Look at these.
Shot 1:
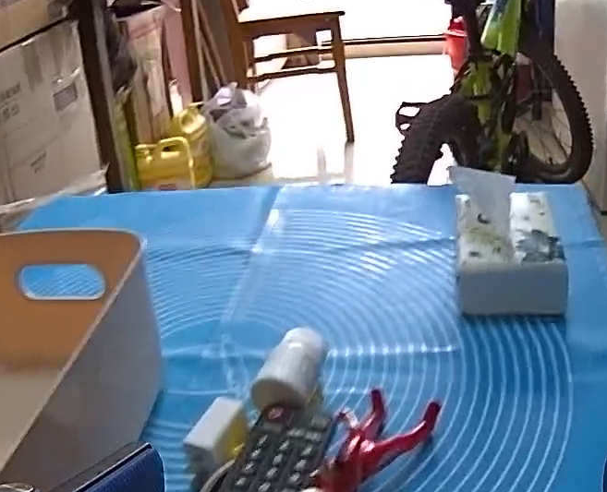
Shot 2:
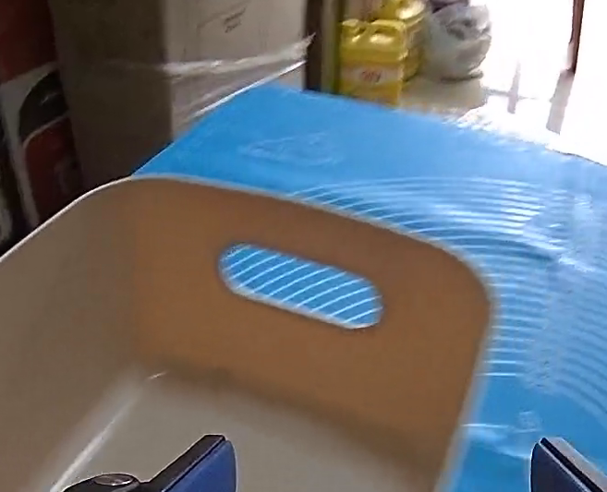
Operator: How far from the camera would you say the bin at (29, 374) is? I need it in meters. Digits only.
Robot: 0.31
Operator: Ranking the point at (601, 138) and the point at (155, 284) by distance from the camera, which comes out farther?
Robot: point at (601, 138)
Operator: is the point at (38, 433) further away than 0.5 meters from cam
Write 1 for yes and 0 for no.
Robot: 0
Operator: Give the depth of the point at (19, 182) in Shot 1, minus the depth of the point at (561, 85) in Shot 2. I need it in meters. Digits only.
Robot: -0.57
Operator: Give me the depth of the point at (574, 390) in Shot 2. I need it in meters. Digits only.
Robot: 0.37
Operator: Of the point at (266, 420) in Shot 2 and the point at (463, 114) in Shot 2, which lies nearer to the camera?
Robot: point at (266, 420) in Shot 2
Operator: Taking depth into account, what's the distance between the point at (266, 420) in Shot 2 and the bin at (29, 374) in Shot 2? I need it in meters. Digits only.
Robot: 0.13
